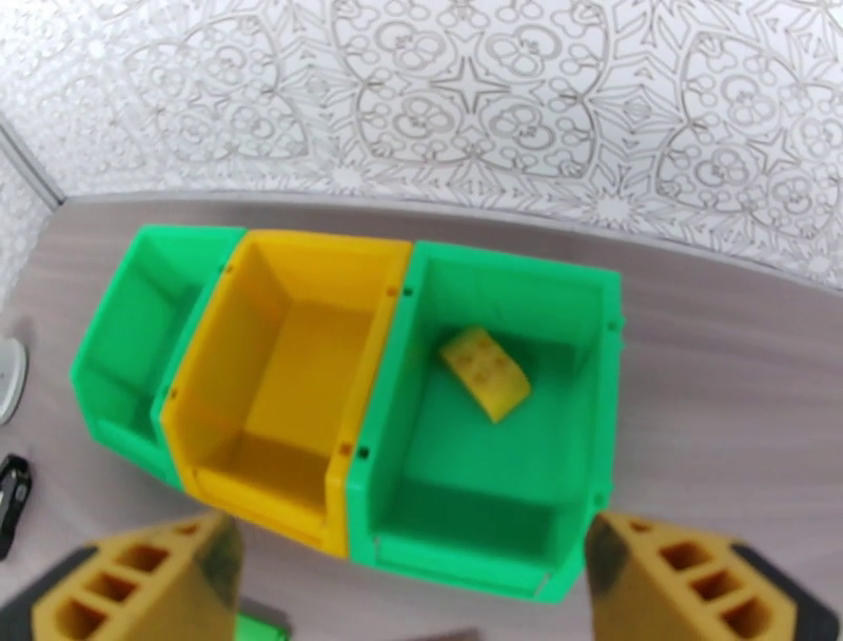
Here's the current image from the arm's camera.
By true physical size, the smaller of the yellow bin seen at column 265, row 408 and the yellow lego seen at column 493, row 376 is the yellow lego.
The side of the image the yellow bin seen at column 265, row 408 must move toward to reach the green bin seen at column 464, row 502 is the right.
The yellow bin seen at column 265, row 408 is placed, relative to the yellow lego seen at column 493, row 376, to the left in this shot.
